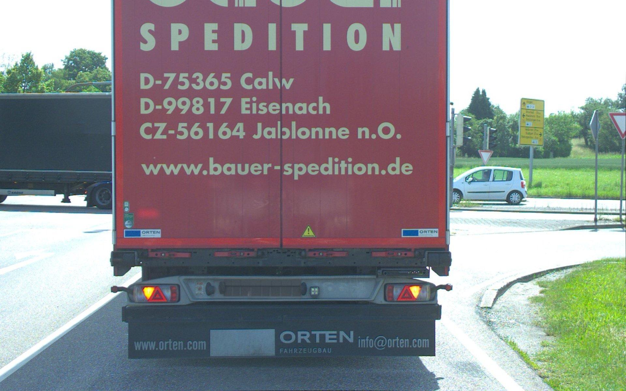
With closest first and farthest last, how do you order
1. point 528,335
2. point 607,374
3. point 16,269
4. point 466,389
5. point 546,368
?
point 466,389 → point 607,374 → point 546,368 → point 528,335 → point 16,269

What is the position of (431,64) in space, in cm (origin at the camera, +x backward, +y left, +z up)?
(-833, -90, 94)

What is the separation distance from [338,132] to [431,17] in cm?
110

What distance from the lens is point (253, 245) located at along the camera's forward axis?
8359 millimetres

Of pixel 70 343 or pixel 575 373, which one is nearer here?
pixel 575 373

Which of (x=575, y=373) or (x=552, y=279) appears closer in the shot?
(x=575, y=373)

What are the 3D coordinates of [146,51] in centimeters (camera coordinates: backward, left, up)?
(-830, 122, 103)

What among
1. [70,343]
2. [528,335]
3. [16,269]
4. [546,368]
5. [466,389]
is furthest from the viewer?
[16,269]

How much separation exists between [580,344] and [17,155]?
105 ft

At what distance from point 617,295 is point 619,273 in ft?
8.47

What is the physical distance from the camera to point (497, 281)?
50.7 ft

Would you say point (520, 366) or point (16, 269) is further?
point (16, 269)

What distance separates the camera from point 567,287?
1506 centimetres

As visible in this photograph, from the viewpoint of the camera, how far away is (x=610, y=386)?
26.2 ft

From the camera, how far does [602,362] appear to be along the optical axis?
358 inches

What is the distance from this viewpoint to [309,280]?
1057 centimetres

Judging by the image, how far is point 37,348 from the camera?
950 centimetres

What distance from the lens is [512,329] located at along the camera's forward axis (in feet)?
37.4

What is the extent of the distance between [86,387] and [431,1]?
375 cm

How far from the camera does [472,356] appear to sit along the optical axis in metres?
9.16

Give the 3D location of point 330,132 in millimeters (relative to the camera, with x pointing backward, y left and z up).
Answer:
(-8492, -150, 444)

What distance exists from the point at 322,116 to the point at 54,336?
3.54 meters

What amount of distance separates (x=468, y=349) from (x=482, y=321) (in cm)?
179
